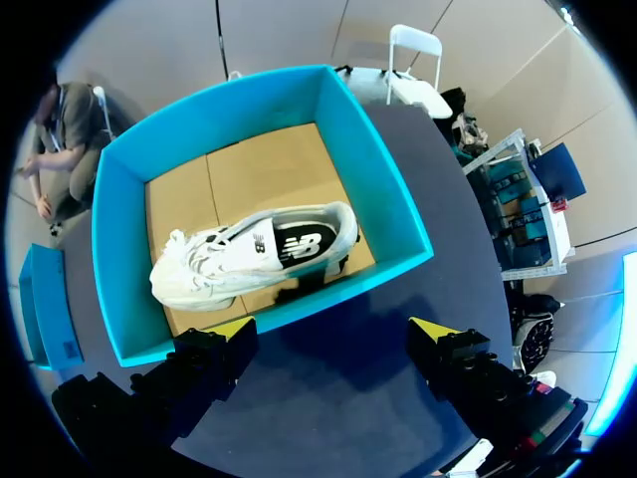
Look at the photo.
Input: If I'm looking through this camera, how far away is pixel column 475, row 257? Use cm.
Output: 37.7 cm.
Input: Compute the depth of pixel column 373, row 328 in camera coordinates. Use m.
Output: 0.311 m.
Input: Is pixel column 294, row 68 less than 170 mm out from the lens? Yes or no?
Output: No.
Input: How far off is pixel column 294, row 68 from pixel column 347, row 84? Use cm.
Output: 171.4 cm.
